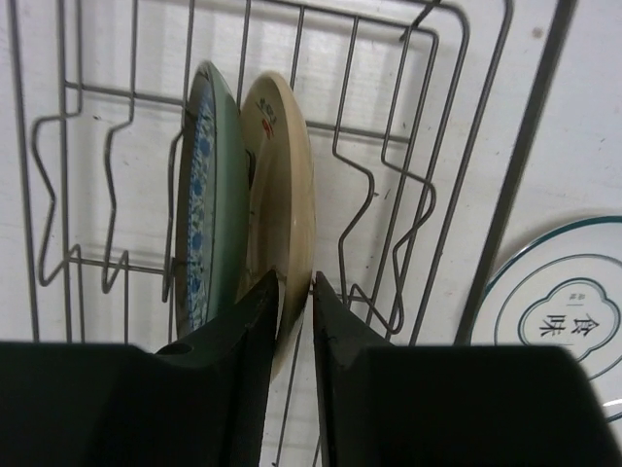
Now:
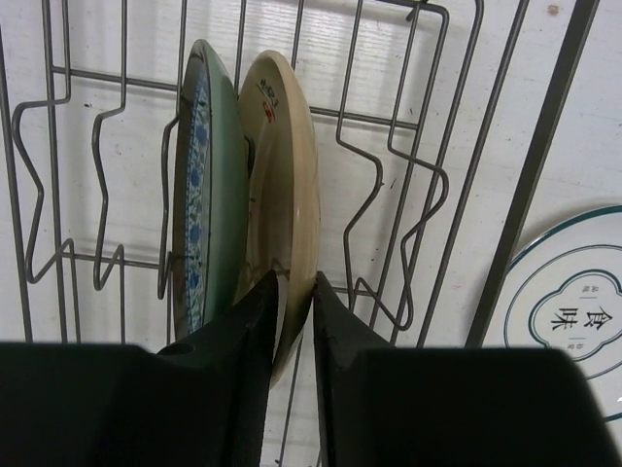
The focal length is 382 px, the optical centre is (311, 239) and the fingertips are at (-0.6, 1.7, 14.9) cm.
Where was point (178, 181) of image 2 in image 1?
[181, 190]
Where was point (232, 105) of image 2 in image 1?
[235, 120]
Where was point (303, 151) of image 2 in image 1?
[300, 163]
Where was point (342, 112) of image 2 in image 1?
[338, 127]
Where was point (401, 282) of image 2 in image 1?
[393, 289]
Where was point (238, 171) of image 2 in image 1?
[240, 182]
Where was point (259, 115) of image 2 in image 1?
[259, 132]
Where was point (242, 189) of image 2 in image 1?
[243, 198]
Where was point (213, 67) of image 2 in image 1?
[217, 86]
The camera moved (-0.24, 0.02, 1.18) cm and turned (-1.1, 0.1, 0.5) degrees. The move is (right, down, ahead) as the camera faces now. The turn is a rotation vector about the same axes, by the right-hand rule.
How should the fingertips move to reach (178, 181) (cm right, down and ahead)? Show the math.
Same point in image 1: (181, 190)
Lens distortion: small
Corrected for the turn = (181, 190) rotated by (1.1, -0.1, -0.5) degrees = (179, 184)
Shift in y = 184 - 181 = 3 px, too small to triangulate
Estimated depth ≈ 22.1 cm
Right of the camera = (x - centre x) · depth / focal length = (178 - 311) · 22.1 / 382 = -7.7 cm
Down from the camera = (y - centre y) · depth / focal length = (181 - 239) · 22.1 / 382 = -3.4 cm
From the fingertips = (right, down, depth) - fingertips = (-7.7, -3.4, 22.1) - (-0.6, 1.7, 14.9) = (-7.1, -5.1, 7.2) cm
Would the fingertips close on that exact spot? no
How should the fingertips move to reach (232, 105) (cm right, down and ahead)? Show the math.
Same point in image 1: (235, 120)
Lens distortion: small
Corrected for the turn = (235, 120) rotated by (1.1, -0.1, -0.5) degrees = (233, 113)
Shift in y = 113 - 105 = 8 px, too small to triangulate
Estimated depth ≈ 13.7 cm
Right of the camera = (x - centre x) · depth / focal length = (232 - 311) · 13.7 / 382 = -2.8 cm
Down from the camera = (y - centre y) · depth / focal length = (105 - 239) · 13.7 / 382 = -4.8 cm
From the fingertips = (right, down, depth) - fingertips = (-2.8, -4.8, 13.7) - (-0.6, 1.7, 14.9) = (-2.2, -6.5, -1.2) cm
Would the fingertips close on that exact spot? no
